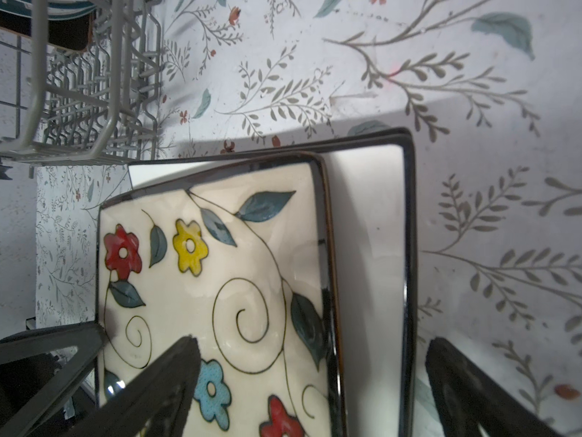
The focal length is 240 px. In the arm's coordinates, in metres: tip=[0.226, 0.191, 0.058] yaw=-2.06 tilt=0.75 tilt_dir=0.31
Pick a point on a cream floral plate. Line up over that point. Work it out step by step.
Cream floral plate: at (232, 265)
Going straight down, the gripper lands at: (322, 343)
Gap right in the image ≈ -0.054 m
Gap up in the image ≈ 0.025 m
Image right, in the arm's axes = (cos(yaw), sin(yaw)) = (cos(-2.06), sin(-2.06)) = (-0.470, -0.883)
Image up, in the arm's axes = (-sin(yaw), cos(yaw)) = (0.883, -0.470)
Move = gap right × image right + gap up × image up = -0.054 × (-0.470, -0.883) + 0.025 × (0.883, -0.470) = (0.047, 0.036) m
Target = tip + move = (0.226, 0.191) + (0.047, 0.036) = (0.273, 0.227) m
Distance to move = √(0.047² + 0.036²) = 0.059 m
Already lined up (within 0.02 m)? 0.059 ≥ 0.02, so no
